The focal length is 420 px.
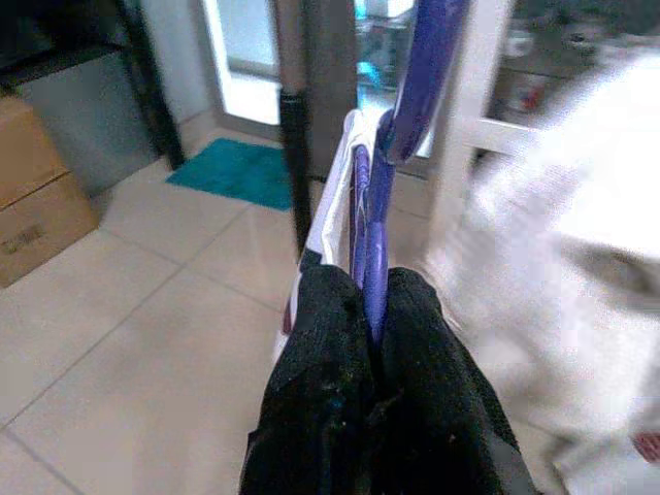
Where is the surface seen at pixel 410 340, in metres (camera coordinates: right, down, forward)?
(0.013, 0.016, 0.068)

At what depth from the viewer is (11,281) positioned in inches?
44.67

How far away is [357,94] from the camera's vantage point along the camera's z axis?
1115 millimetres

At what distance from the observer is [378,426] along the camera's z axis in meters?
0.063

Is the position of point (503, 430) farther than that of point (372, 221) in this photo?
No

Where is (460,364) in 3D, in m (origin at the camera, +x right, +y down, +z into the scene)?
(0.020, 0.018, 0.063)

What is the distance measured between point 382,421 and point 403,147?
45 millimetres

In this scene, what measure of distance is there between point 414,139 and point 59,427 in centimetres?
107.4

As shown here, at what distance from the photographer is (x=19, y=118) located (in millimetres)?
1019

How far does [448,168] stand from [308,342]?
34.93 inches

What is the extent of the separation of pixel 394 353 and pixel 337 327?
0.40 inches

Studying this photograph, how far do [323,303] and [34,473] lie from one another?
1044mm

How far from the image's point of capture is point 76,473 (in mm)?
820

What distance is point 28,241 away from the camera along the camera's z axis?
1135 mm

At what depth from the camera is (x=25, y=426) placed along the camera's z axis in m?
0.878

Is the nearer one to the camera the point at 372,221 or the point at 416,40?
the point at 416,40

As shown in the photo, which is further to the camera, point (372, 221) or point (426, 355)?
point (372, 221)

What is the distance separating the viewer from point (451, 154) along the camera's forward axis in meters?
0.877

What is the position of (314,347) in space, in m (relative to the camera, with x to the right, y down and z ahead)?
(-0.003, 0.016, 0.066)

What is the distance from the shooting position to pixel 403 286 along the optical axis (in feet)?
0.260

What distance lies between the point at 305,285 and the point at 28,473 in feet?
3.428
